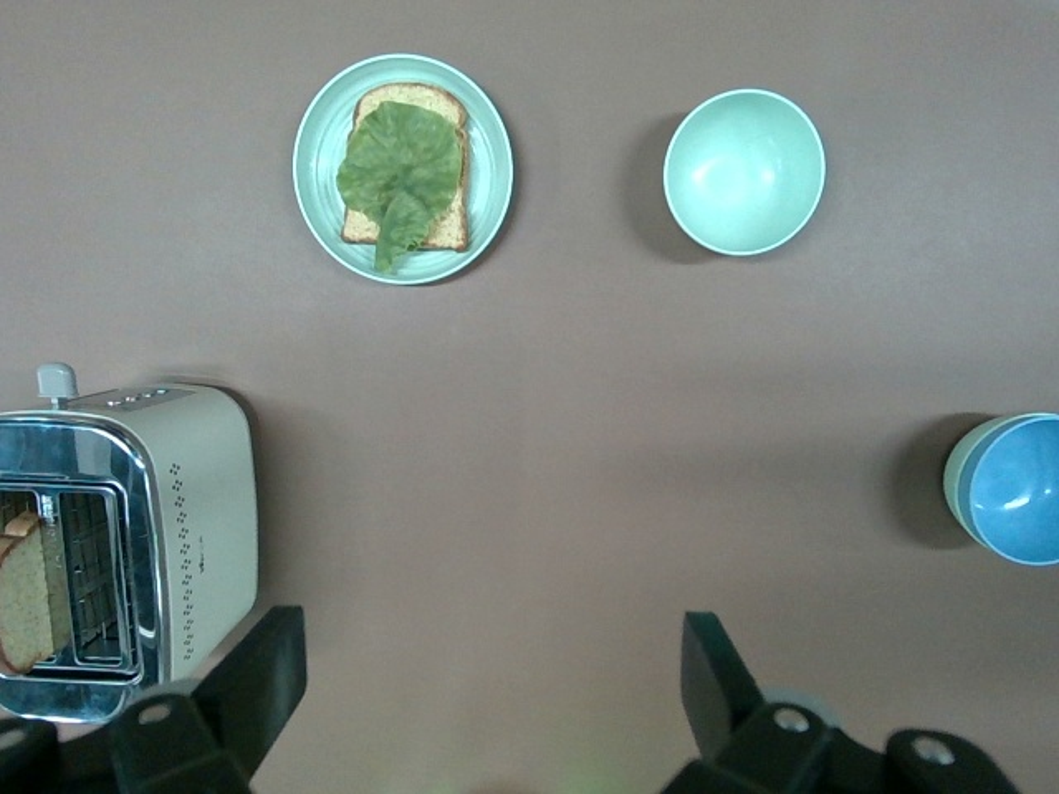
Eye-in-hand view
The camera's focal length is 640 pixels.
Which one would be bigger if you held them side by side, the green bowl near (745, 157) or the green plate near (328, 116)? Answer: the green plate
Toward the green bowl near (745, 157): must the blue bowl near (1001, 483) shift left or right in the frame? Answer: left
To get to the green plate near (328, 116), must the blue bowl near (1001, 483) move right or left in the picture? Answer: left
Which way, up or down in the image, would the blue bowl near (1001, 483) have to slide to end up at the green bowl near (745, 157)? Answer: up
